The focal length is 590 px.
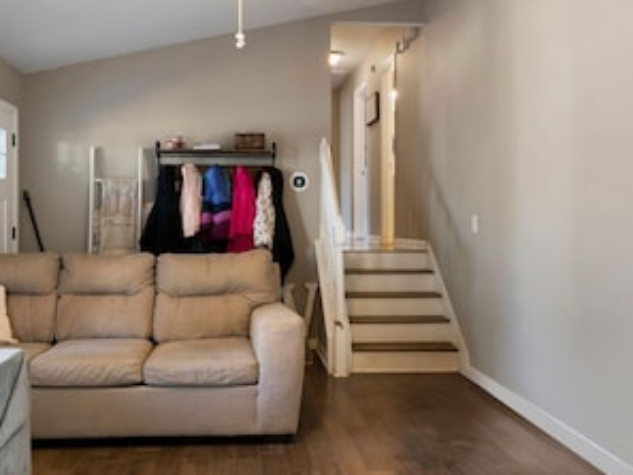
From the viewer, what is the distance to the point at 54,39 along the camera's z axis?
4.38 metres

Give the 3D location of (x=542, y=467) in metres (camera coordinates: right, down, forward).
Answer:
(1.05, 1.07, 2.98)

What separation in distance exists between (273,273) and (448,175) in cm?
183

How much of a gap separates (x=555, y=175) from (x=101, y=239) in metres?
3.68

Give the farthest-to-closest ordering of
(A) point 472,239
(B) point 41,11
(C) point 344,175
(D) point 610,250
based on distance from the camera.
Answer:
(C) point 344,175 → (A) point 472,239 → (B) point 41,11 → (D) point 610,250

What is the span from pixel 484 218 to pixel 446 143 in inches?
38.2

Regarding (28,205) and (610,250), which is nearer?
(610,250)

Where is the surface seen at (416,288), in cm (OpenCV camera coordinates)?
(83, 43, 523)

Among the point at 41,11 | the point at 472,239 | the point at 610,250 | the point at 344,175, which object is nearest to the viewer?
the point at 610,250

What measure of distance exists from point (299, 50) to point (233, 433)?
361 centimetres

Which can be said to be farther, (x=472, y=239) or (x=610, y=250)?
(x=472, y=239)

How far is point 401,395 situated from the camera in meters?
4.11

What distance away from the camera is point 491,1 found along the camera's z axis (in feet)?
13.4

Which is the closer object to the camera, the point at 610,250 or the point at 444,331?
the point at 610,250

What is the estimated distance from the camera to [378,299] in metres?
5.10

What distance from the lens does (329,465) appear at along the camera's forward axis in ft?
9.57

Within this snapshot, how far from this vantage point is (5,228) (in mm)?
4674

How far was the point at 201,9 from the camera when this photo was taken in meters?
4.46

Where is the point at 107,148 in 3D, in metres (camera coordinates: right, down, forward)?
(-1.92, -0.82, 5.24)

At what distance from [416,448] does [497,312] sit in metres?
1.28

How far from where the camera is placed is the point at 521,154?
12.1ft

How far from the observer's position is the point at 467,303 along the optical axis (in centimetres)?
460

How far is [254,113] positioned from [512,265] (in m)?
2.69
